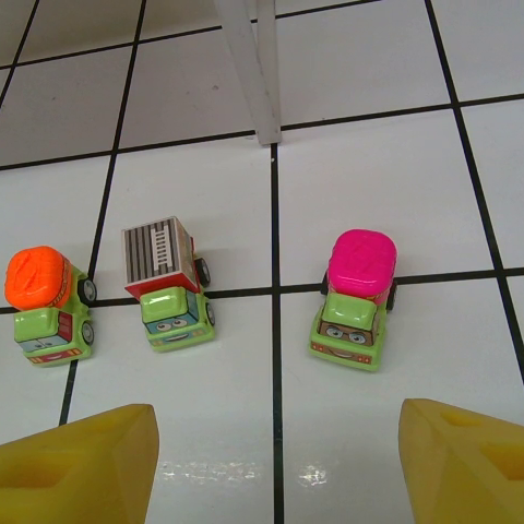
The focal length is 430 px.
How much lateral travel brings the tool tip in line with the white shelf leg seen at (251,66)? Use a full sentence. Laterally, the white shelf leg seen at (251,66) lies away from the gripper tips by 10 mm left.
Gripper pointing at the magenta-topped truck seen at (358,297) with under 20 mm of offset from its axis? no
Along the approach axis, how far is the magenta-topped truck seen at (358,297) ahead of the jaws? Use a full sentence. The axial distance from the jaws to the magenta-topped truck seen at (358,297) is 75 mm.
How far is it, along the gripper's heading, from the fingertips to the white shelf leg seen at (251,66)? Use a full sentence. Measured along the approach axis, the fingertips are short of the white shelf leg seen at (251,66) by 146 mm.
